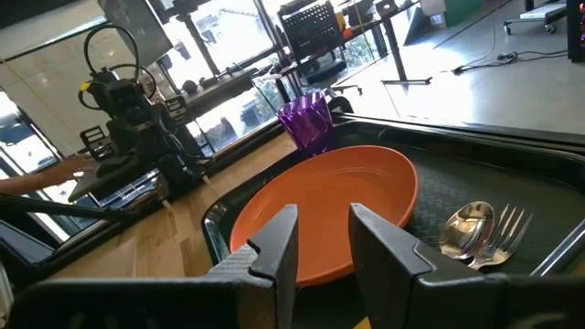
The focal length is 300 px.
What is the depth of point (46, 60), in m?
2.351
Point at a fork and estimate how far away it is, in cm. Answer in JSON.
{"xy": [498, 249], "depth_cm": 25.5}
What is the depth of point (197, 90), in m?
1.286
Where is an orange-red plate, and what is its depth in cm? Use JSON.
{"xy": [364, 175], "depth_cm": 42.9}
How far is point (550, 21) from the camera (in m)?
2.692
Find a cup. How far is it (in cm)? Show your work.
Pixel: (303, 115)
Edge pixels: (290, 135), (330, 115)
Size in pixels = √((330 - 290)² + (135 - 115)²) = 45 px
Actual size ≈ 7.9 cm
Distance from the camera = focal length · actual size / size in pixels = 300 · 7.9 / 45 = 52.7 cm
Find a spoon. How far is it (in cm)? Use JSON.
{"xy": [466, 232], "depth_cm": 26.4}
